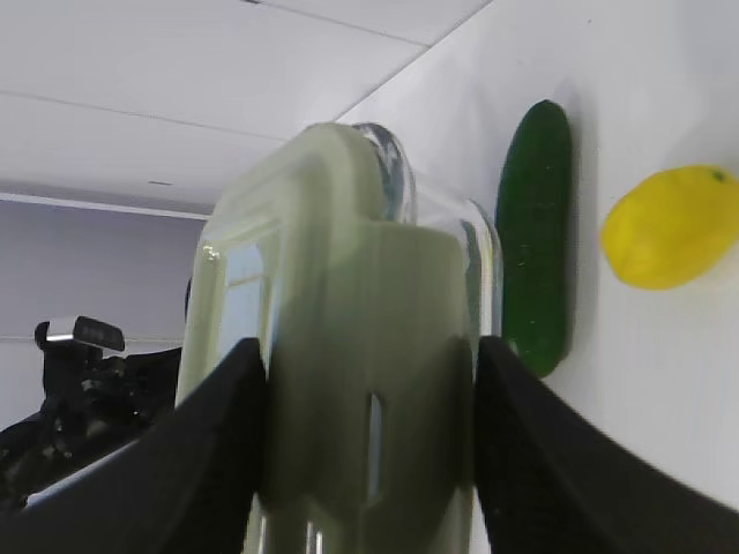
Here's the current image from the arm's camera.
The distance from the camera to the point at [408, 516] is 9 cm.
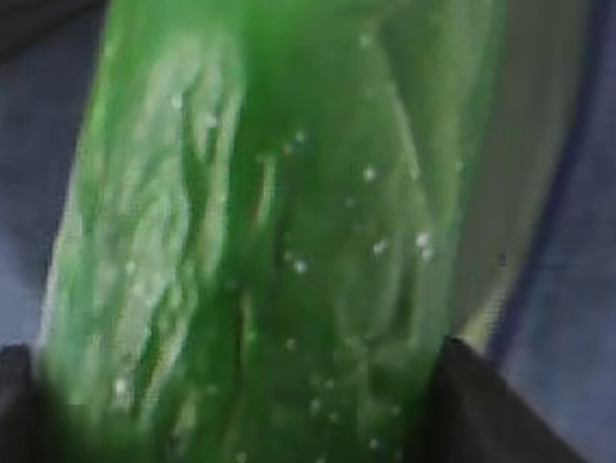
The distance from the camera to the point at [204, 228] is 9 cm.
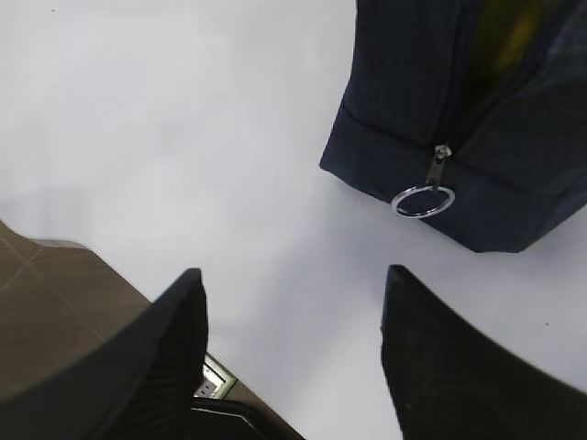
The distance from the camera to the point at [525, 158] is 17 cm.
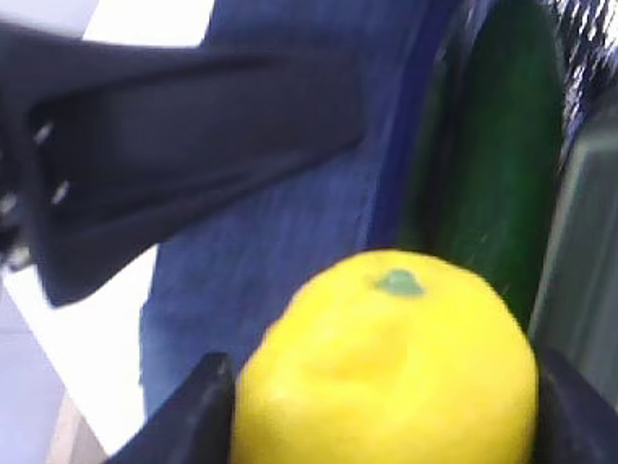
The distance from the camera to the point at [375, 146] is 19 cm.
